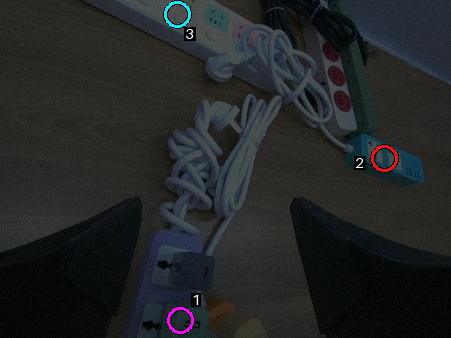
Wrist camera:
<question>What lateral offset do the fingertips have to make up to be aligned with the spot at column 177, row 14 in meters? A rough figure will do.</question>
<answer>Left 0.05 meters.</answer>
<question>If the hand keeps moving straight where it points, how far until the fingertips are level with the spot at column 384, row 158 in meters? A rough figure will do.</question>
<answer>0.21 meters.</answer>
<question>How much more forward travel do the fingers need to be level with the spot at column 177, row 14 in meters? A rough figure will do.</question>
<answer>0.27 meters.</answer>
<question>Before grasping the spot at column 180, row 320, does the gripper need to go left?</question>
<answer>Yes.</answer>
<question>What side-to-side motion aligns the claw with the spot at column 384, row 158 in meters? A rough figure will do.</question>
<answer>Right 0.26 meters.</answer>
